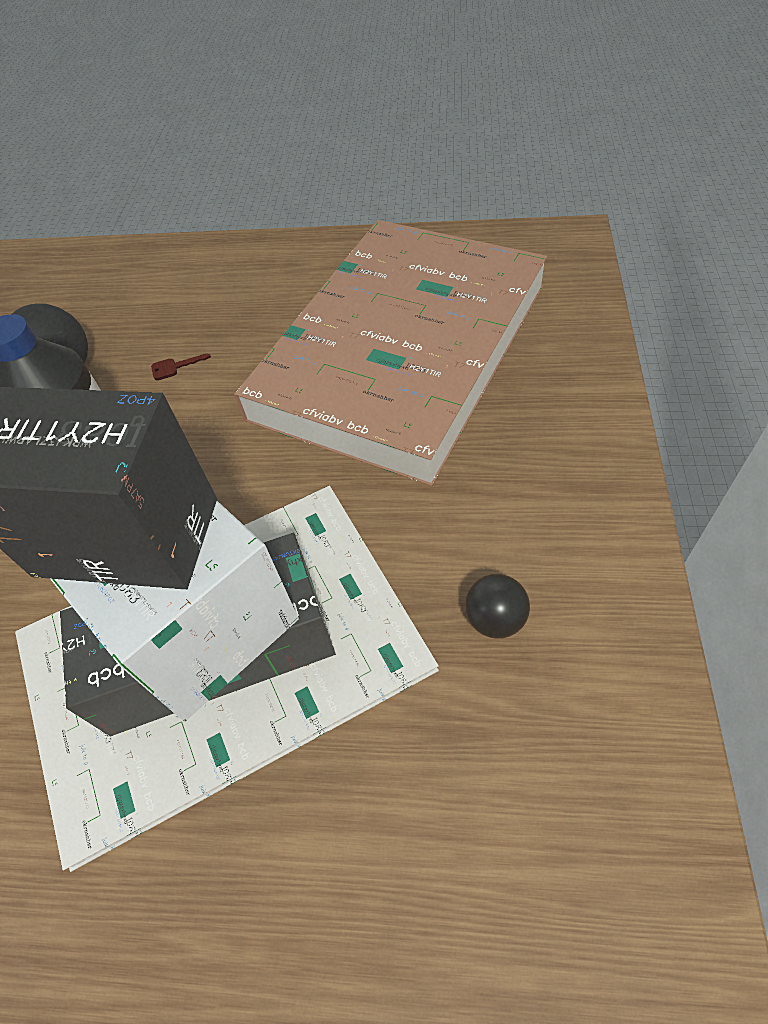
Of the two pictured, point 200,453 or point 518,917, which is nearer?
point 518,917

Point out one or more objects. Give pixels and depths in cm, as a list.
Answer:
- box [100,487]: 22.6 cm
- key [171,366]: 57.8 cm

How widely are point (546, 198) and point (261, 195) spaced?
1013mm

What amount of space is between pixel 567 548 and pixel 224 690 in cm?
24.2

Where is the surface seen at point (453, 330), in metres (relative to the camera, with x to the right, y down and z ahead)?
(0.057, -0.148, 0.531)

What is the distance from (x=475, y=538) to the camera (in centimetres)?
45.6

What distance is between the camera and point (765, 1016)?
30.0 cm

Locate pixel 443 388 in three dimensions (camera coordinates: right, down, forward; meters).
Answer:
(0.045, -0.094, 0.496)

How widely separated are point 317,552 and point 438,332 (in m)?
0.212

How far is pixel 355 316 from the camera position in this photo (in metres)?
0.551

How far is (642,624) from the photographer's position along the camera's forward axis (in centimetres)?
41.1

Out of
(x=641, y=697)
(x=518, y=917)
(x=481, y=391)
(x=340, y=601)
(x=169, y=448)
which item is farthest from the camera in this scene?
(x=481, y=391)

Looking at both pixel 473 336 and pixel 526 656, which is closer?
pixel 526 656

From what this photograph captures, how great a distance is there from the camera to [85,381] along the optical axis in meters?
0.452

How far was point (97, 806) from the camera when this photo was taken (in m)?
0.368

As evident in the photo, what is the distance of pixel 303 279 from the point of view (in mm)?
638

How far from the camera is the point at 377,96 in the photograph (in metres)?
2.723

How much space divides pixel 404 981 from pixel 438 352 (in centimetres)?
41.0
